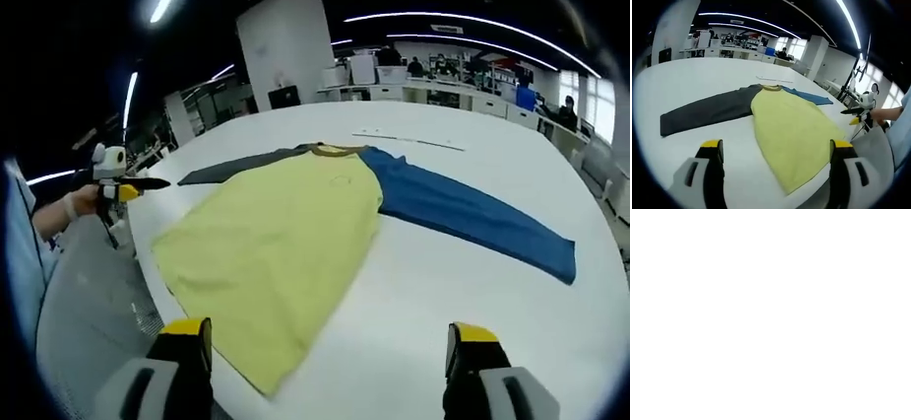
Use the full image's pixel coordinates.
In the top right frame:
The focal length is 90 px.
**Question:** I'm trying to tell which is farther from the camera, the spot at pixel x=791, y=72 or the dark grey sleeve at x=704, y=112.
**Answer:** the spot at pixel x=791, y=72

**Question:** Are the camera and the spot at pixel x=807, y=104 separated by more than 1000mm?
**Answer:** nope

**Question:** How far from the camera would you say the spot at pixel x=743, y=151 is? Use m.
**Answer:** about 0.17m

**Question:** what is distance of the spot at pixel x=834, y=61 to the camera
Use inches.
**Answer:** about 147in

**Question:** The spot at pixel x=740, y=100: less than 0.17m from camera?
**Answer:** nope

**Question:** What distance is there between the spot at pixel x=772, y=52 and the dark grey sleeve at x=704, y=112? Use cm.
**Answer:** about 267cm

